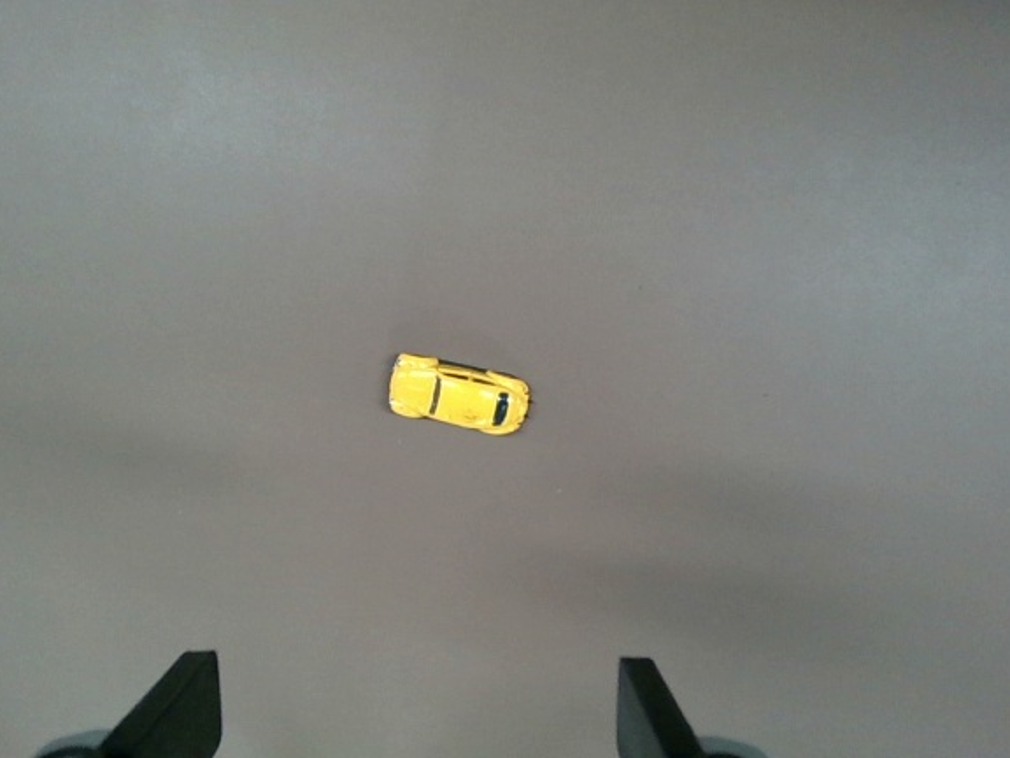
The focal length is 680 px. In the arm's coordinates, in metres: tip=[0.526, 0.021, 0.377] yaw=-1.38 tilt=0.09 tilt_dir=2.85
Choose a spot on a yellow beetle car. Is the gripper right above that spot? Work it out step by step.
Yellow beetle car: pixel (490, 402)
Going straight down, the gripper lands at: (470, 412)
Gap right in the picture ≈ 0.014 m
Gap up in the picture ≈ 0.006 m
Picture right, in the arm's axes = (cos(yaw), sin(yaw)) = (cos(-1.38), sin(-1.38)) = (0.190, -0.982)
Picture up, in the arm's axes = (-sin(yaw), cos(yaw)) = (0.982, 0.190)
Move = gap right × picture right + gap up × picture up = 0.014 × (0.190, -0.982) + 0.006 × (0.982, 0.190) = (0.009, -0.013) m
New position = tip + move = (0.526, 0.021) + (0.009, -0.013) = (0.535, 0.008) m
Distance to move = √(0.009² + (-0.013)²) = 0.016 m
Lined up (within 0.02 m)? 0.016 < 0.02, so yes
